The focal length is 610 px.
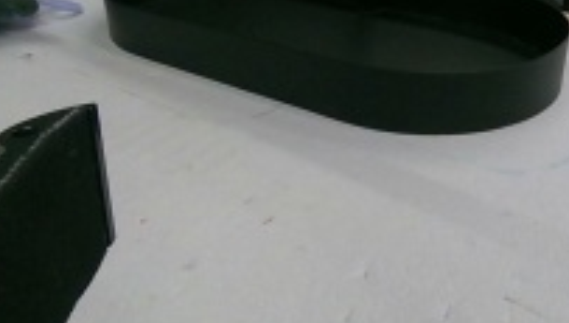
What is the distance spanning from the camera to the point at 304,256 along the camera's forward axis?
201mm

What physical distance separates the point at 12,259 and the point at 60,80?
0.932 ft

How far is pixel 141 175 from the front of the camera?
24.8cm

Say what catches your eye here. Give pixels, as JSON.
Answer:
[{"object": "tray", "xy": [340, 43]}]

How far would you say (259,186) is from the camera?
0.237 metres

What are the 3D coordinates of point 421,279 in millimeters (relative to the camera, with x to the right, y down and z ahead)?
(43, 36, 190)

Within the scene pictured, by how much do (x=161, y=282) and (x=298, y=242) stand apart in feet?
0.149

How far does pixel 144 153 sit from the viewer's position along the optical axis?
264 millimetres

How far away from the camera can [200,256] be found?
8.05 inches

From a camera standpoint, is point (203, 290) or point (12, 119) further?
point (12, 119)

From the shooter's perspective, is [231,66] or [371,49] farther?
[371,49]

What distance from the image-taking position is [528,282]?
0.185 meters

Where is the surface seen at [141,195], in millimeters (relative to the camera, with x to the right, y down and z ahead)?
(-53, 12, 237)

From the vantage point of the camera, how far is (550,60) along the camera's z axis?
0.260m

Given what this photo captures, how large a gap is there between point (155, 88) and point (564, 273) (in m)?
0.215

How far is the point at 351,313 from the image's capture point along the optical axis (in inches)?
7.08

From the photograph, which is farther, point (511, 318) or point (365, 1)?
point (365, 1)

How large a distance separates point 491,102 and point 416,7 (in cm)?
15.6
